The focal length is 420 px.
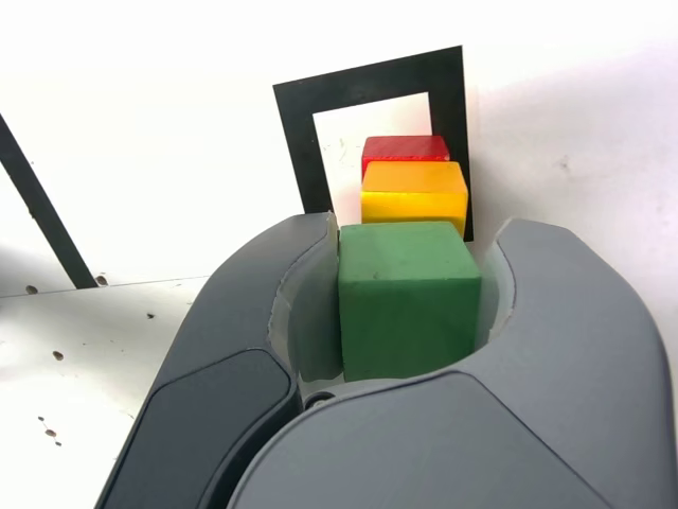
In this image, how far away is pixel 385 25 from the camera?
198mm

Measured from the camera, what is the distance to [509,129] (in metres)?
0.213

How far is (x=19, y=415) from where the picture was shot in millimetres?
398

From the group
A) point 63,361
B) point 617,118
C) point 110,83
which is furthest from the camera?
point 63,361

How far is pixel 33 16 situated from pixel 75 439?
375 mm

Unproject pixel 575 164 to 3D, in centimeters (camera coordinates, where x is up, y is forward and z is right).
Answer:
(4.8, 21.7, 12.7)

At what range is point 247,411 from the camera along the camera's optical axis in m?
0.066

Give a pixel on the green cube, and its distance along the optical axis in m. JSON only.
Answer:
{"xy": [408, 299], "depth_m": 0.112}

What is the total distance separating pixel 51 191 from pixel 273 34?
181mm

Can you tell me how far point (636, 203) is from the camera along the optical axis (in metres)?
0.222

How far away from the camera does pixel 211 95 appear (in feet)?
0.740

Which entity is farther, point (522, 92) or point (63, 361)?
point (63, 361)

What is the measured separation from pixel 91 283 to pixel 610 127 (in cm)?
34.4

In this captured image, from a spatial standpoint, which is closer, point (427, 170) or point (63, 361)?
point (427, 170)

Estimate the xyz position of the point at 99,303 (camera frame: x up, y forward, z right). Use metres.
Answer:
(-0.037, 0.312, -0.180)

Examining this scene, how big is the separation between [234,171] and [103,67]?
8.9cm

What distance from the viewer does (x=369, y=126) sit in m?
0.222

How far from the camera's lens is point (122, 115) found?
23.7cm
